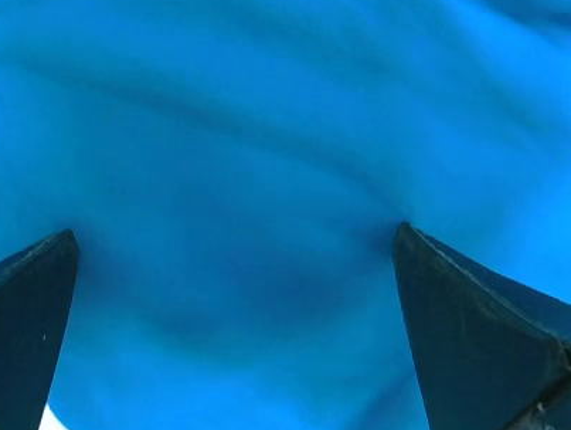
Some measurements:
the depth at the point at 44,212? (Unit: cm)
It's about 15.3 centimeters away.
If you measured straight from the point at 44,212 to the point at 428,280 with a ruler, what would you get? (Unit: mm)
The distance is about 104 millimeters.
